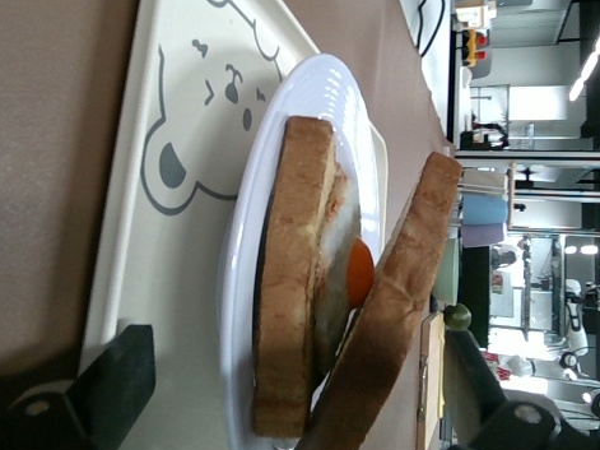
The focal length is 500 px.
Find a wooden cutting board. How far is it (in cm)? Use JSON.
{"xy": [431, 365], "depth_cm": 96.8}
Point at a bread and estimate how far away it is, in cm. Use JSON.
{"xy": [373, 352], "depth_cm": 16.9}
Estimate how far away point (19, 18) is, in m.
0.123
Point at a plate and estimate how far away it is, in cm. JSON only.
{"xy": [320, 88], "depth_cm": 23.5}
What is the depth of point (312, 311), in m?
0.184
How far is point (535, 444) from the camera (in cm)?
9.5
